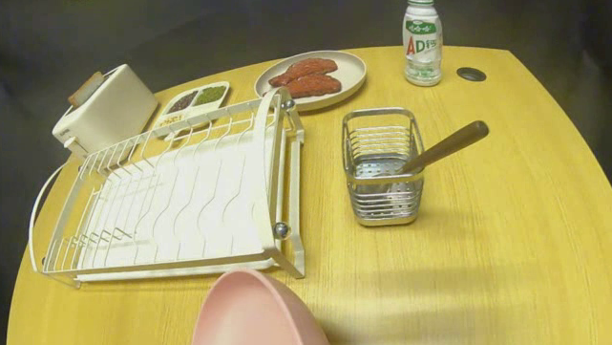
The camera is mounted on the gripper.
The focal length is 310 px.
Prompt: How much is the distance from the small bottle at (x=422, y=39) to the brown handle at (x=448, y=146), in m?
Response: 0.305 m

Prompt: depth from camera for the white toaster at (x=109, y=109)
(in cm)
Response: 53.0 cm

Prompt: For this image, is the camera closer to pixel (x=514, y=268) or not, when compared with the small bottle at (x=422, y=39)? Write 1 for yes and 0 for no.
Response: 1

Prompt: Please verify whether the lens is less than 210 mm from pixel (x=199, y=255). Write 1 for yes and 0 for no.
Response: 0

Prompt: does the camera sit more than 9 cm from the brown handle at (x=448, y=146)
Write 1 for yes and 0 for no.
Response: 1

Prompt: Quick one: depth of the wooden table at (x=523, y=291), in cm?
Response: 22.4 cm

